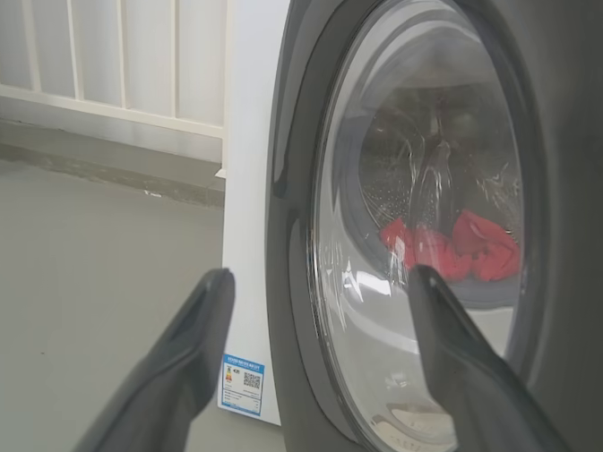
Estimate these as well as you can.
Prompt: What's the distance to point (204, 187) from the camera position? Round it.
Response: 120cm

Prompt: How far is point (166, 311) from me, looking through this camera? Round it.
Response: 88cm

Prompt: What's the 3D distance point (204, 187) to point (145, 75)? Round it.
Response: 32cm

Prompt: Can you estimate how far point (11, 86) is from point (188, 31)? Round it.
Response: 55cm

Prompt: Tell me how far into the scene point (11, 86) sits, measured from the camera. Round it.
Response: 118cm

